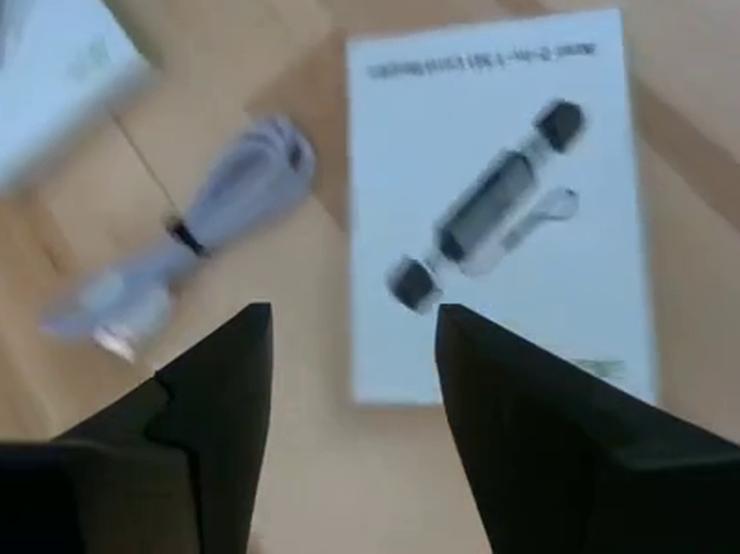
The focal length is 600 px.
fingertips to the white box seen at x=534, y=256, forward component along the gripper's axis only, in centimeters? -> 6.1 cm ahead.
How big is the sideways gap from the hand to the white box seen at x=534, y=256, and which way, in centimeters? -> Estimate: 5.6 cm right.
